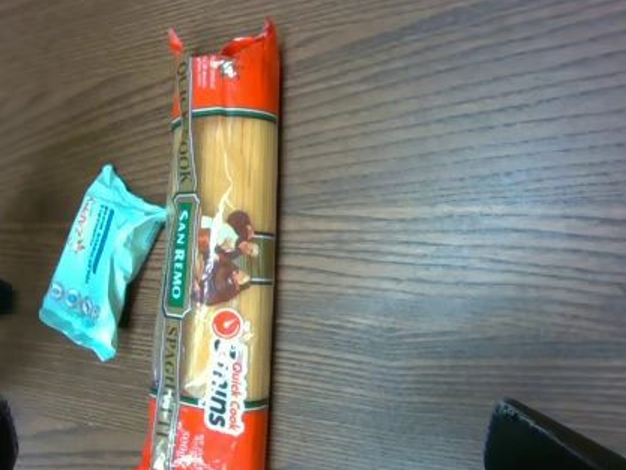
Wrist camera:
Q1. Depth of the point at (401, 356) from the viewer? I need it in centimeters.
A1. 29.7 centimeters

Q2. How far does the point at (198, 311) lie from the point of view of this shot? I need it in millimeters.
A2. 295 millimeters

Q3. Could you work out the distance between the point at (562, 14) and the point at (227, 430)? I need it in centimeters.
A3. 30.6 centimeters

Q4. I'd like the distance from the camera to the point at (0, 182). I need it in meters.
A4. 0.418 meters

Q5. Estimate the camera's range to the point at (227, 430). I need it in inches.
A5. 11.3 inches

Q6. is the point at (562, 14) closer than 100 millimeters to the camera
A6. no

